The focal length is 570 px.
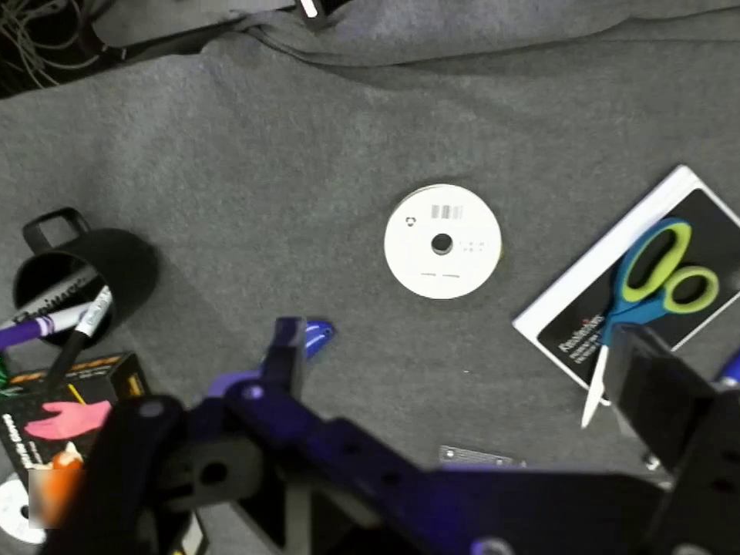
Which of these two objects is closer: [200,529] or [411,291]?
[411,291]

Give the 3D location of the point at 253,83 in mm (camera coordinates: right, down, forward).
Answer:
(-99, -166, 483)

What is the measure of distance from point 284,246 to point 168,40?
0.202m

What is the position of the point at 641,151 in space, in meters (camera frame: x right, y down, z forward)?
(0.228, -0.106, 0.483)

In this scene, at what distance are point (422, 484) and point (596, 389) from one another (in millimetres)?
497

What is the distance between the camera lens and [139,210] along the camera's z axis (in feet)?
1.710

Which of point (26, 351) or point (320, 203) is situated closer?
point (320, 203)

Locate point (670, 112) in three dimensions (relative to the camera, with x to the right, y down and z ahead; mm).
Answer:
(247, -136, 473)

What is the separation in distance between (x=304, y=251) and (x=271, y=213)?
4.6 cm

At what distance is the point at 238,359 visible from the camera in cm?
56.4

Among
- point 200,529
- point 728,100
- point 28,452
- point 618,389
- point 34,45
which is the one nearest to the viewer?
point 618,389

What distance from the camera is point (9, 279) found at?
549mm

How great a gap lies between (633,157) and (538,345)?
183 millimetres

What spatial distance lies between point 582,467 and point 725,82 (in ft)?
1.240

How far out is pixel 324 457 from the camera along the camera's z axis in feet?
0.287

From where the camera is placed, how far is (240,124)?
493 mm

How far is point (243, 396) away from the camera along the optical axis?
0.367ft

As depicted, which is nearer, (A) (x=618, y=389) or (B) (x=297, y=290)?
(A) (x=618, y=389)

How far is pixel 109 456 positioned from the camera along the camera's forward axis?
0.092 metres

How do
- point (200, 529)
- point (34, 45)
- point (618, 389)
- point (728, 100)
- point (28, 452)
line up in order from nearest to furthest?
point (618, 389), point (728, 100), point (28, 452), point (200, 529), point (34, 45)

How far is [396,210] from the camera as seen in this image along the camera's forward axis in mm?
490

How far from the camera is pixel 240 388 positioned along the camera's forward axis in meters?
0.114

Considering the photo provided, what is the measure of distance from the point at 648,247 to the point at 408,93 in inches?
9.51
